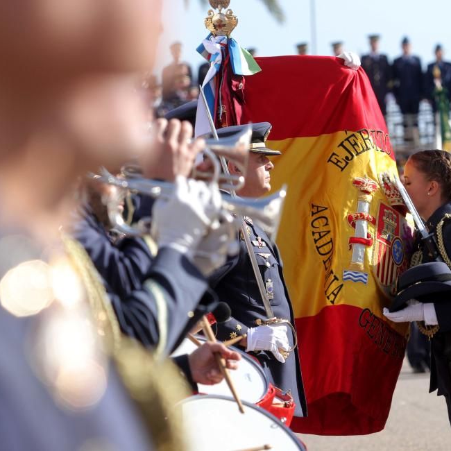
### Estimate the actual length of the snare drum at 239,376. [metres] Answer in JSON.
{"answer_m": 0.34}

